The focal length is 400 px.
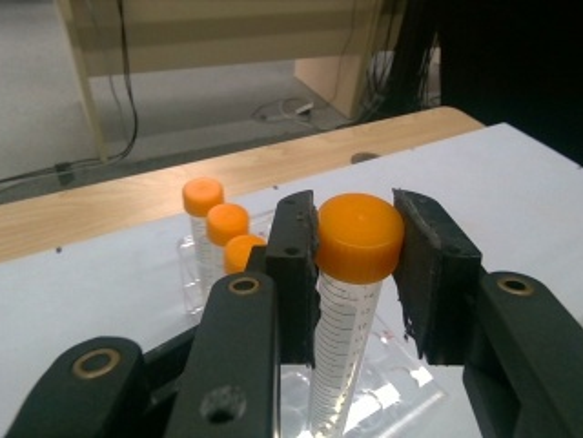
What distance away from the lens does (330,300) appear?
0.097 metres

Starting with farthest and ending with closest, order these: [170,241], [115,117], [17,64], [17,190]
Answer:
[17,64], [115,117], [17,190], [170,241]

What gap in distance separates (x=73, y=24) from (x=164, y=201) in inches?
44.92

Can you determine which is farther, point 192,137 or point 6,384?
point 192,137

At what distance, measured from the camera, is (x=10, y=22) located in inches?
103.41

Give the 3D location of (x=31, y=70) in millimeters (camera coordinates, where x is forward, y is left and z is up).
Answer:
(2141, 1361, 781)

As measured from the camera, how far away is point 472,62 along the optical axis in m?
1.301

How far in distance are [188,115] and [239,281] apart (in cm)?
192.5

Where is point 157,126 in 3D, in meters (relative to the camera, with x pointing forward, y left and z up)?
(1.776, 0.588, 0.406)

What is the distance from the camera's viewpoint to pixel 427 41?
1410 mm

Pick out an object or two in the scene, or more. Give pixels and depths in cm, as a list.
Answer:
- tube (348, 302): 9.5 cm

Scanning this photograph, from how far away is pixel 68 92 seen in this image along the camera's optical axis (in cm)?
198.7

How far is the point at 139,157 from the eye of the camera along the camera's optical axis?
62.63 inches

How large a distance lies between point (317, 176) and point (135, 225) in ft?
0.627

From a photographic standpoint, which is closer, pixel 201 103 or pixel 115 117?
pixel 115 117

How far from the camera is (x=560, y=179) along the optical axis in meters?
0.476

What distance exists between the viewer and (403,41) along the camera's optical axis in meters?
1.419

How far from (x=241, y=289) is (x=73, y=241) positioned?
0.341 meters
